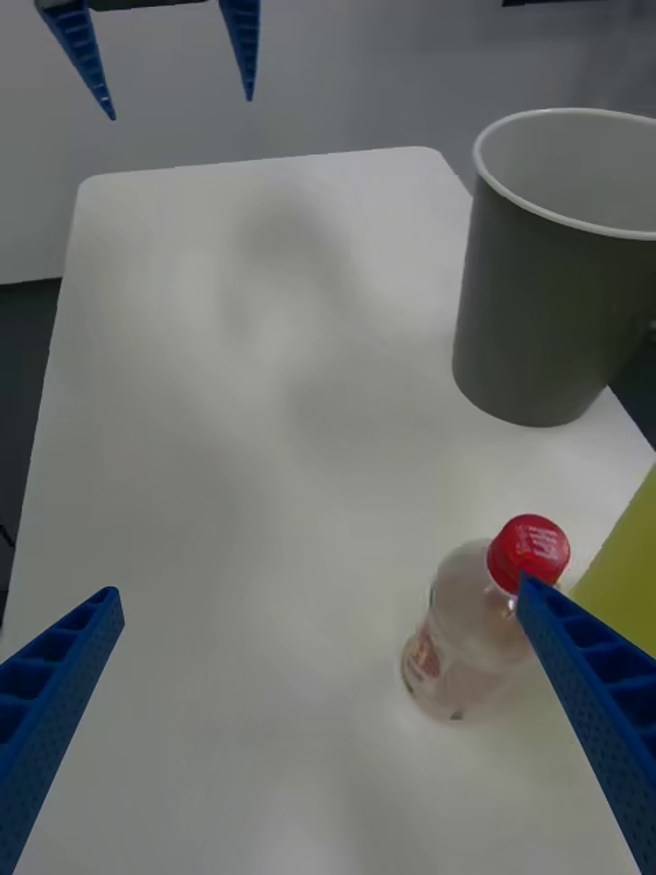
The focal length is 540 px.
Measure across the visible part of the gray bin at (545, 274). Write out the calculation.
True size ≈ 29.2 cm
Edge pixels: (544, 426), (577, 108)
Apparent size = √((577 - 544)² + (426 - 108)²) = 320 px
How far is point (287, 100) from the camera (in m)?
1.59
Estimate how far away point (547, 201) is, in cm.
53.1
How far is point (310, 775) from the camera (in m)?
0.36
